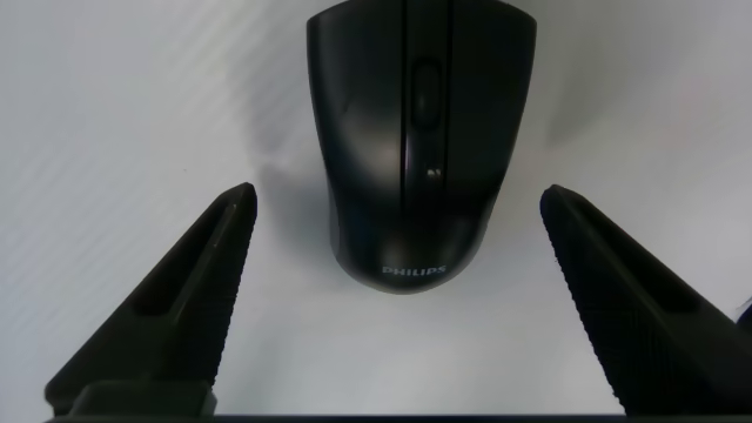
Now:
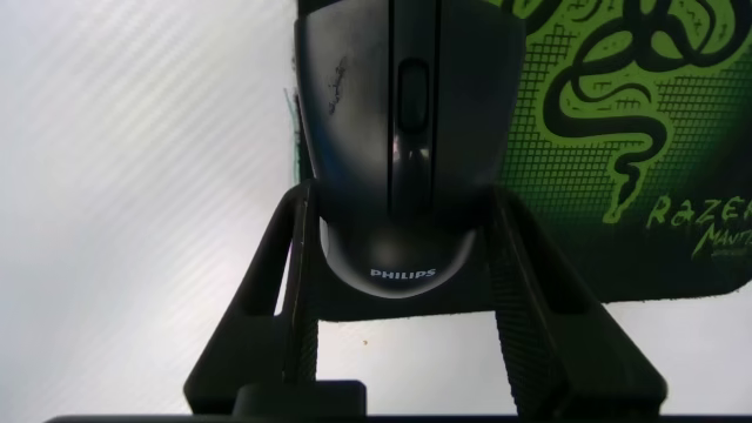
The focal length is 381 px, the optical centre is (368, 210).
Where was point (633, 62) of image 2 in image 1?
out of view
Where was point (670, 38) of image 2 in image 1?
out of view
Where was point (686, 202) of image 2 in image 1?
out of view
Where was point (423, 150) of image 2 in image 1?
moved
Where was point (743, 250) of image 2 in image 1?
out of view
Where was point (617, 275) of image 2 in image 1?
out of view
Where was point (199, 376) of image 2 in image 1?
on the gripper
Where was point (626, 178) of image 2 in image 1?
out of view
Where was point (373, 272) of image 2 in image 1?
on the gripper
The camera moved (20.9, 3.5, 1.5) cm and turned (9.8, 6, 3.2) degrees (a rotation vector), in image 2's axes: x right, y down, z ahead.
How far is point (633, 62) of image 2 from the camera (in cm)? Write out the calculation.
In image 1: out of view, so can't triangulate
Estimated depth ≈ 16.3 cm
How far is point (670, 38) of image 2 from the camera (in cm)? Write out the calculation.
In image 1: out of view, so can't triangulate
Estimated depth ≈ 16.0 cm
